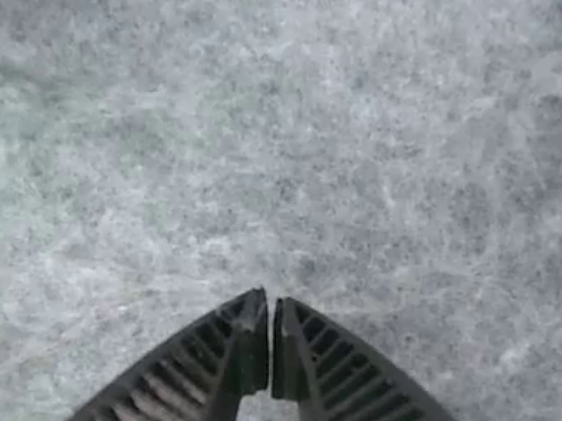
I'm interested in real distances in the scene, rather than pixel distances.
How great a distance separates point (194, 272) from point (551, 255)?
0.077 metres

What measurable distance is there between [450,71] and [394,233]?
0.039 m

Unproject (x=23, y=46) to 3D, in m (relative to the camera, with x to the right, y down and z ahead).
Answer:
(-0.056, -0.036, 0.146)

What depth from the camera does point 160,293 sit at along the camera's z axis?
0.458 ft

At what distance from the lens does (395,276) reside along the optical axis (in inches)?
5.45

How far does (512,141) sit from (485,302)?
0.036 meters

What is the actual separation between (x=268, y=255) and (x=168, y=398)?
0.048 metres

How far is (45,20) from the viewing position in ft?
0.480

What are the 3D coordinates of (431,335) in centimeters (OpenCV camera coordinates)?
(3.2, 2.7, 13.7)

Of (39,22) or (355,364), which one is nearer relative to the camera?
(355,364)

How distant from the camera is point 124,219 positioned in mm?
141

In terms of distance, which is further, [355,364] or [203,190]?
[203,190]

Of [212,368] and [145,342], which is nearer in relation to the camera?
[212,368]

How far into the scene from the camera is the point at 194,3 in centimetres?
14.6

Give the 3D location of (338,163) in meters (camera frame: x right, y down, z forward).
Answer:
(0.013, -0.010, 0.141)

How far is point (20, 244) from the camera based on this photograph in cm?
14.1

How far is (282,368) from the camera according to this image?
0.385ft

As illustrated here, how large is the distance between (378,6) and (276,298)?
0.069 metres

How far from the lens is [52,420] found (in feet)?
0.451

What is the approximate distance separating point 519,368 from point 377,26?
0.081 meters

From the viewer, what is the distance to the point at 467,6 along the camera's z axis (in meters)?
0.144
